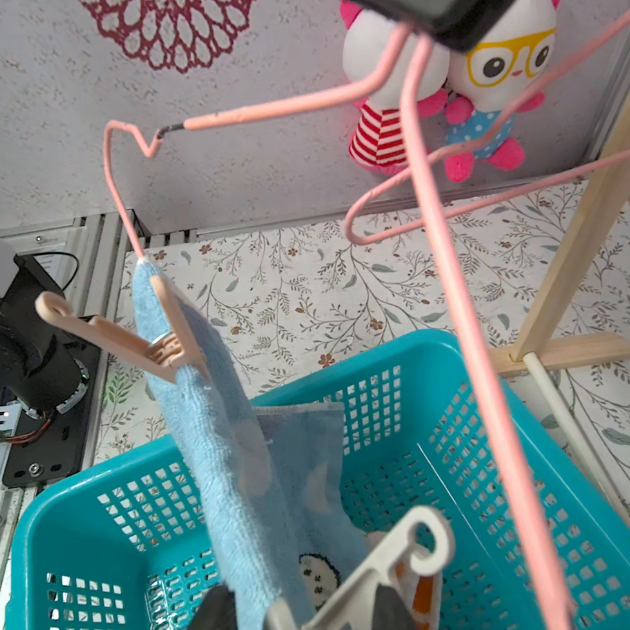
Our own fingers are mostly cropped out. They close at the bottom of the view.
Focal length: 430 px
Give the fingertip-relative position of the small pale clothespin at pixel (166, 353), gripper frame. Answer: Left by 5.7 cm; up by 1.3 cm; forward by 9.9 cm.
